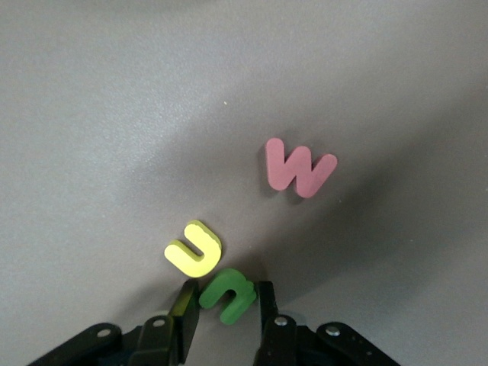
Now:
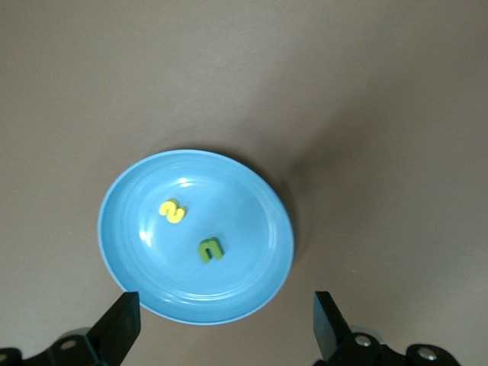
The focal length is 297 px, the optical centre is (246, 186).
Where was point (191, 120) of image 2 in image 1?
out of view
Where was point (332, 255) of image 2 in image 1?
out of view
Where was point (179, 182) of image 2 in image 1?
out of view
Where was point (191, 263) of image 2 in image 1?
out of view
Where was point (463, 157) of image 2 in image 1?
out of view
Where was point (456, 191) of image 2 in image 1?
out of view
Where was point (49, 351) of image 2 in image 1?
on the gripper
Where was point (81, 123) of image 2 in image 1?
out of view
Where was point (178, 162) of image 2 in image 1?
out of view
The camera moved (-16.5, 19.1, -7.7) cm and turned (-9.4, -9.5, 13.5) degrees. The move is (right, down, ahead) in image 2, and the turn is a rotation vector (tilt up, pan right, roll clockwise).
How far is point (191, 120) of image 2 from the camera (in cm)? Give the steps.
In image 1: out of view, so can't triangulate
Depth ≈ 28.5 cm
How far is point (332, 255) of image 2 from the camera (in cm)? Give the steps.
In image 1: out of view, so can't triangulate
Depth ≈ 31.9 cm
